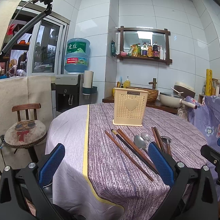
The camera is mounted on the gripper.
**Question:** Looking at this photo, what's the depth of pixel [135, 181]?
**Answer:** 16.6 cm

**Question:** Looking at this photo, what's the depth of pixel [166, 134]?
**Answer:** 37.4 cm

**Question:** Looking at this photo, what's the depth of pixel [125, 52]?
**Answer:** 124.0 cm

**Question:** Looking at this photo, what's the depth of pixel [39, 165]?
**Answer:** 6.1 cm

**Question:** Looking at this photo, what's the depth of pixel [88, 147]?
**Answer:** 27.5 cm

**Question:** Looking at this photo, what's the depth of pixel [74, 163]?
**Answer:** 20.5 cm

